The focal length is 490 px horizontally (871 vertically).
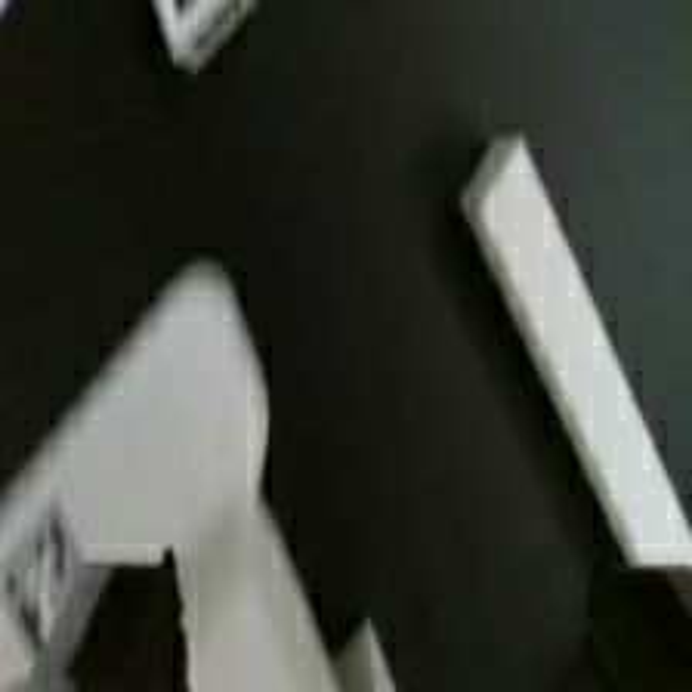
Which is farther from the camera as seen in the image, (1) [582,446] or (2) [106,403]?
(1) [582,446]

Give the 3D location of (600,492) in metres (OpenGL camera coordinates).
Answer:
(0.116, -0.040, -0.228)

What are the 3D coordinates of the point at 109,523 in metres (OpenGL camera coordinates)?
(-0.066, -0.028, -0.134)

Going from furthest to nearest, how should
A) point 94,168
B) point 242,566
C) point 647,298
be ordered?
point 647,298
point 94,168
point 242,566

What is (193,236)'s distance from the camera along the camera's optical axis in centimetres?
21.2

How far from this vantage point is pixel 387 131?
0.21m

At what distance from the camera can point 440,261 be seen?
22.1 cm

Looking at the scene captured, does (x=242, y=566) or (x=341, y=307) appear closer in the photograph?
(x=242, y=566)

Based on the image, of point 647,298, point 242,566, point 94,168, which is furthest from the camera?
point 647,298

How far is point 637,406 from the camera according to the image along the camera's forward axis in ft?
0.78

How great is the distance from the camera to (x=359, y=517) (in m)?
0.23

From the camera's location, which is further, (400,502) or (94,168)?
(400,502)

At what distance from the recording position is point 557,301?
0.20m

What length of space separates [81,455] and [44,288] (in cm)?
10.2

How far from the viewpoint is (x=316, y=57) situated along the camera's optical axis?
0.21m

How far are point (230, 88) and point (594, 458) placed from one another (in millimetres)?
177

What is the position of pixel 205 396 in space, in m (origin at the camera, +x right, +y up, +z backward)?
(-0.040, -0.009, -0.133)

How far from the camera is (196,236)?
0.21 meters

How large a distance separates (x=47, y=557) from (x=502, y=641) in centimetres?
20.1

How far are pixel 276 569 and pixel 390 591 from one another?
0.339ft

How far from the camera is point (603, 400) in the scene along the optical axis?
203 mm

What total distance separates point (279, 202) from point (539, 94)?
11.7 cm

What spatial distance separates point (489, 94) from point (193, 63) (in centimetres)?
12.6
